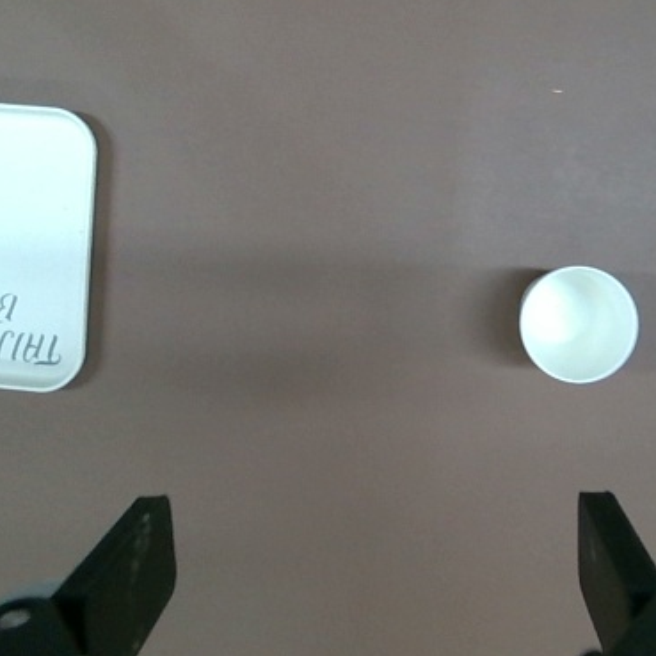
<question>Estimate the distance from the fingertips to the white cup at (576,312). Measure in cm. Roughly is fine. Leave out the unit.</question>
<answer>38</answer>
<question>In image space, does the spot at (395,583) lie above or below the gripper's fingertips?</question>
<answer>below</answer>
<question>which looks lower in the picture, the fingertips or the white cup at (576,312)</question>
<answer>the fingertips</answer>
